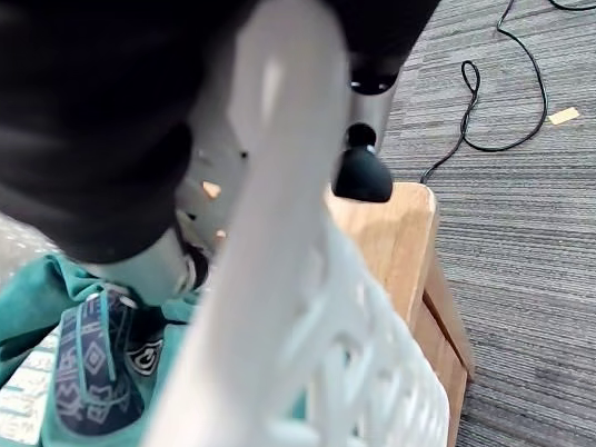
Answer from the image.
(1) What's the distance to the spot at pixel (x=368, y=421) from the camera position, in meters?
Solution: 0.092 m
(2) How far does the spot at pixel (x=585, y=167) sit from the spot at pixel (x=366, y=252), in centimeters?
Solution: 68.7 cm
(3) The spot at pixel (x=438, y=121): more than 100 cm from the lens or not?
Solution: No
